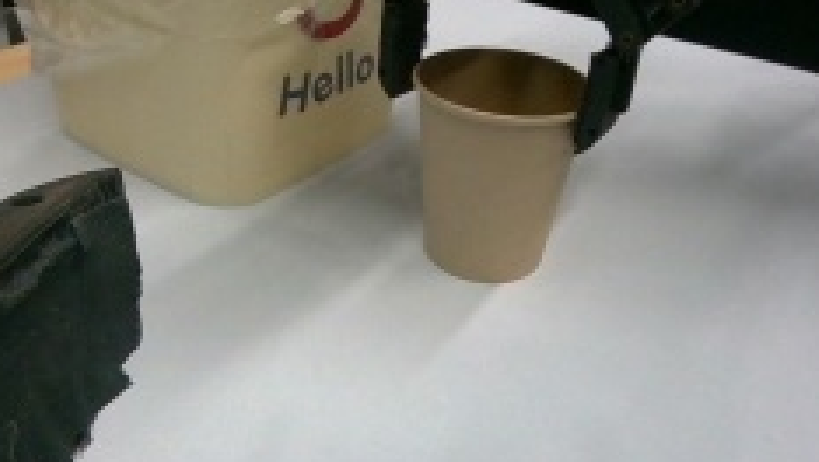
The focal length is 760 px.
To grasp the tan paper cup, the gripper must open about 5.8 cm.
Measured along its longest side, the tan paper cup is about 10.1 cm.
Along the camera's viewing axis, the bin is 30.6 cm out.
